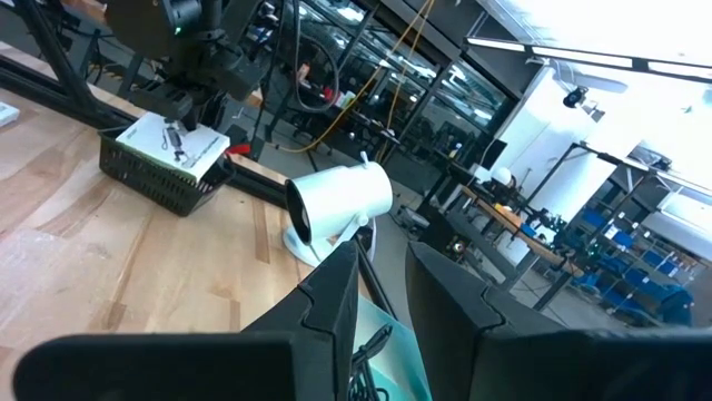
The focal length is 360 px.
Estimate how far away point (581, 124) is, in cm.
420.8
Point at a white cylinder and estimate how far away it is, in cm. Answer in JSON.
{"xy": [342, 193], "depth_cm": 54.9}
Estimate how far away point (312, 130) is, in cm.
413.0
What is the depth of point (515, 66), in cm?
441.2
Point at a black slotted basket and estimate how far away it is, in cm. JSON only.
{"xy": [181, 194], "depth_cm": 48.2}
